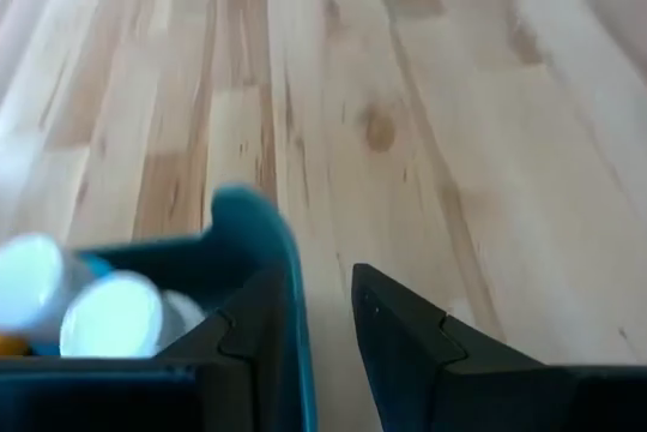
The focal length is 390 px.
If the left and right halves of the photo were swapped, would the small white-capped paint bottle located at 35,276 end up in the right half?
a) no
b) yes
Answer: b) yes
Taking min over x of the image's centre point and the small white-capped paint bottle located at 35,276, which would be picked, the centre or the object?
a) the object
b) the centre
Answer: a) the object
